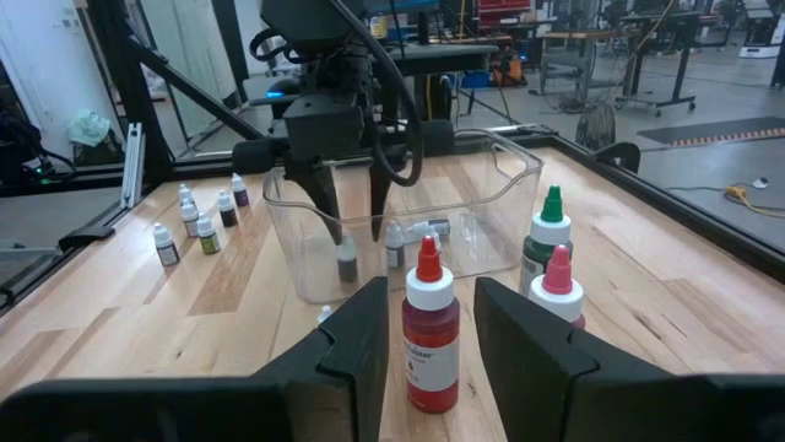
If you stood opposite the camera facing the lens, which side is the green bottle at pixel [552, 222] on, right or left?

left

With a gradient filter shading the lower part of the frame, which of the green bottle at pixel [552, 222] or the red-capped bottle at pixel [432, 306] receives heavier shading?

the red-capped bottle

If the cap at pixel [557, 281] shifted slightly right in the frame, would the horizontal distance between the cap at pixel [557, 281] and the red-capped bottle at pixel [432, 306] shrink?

no

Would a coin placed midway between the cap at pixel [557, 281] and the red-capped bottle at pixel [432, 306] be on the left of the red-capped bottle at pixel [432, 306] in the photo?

no

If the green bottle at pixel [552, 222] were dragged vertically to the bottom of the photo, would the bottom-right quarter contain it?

yes

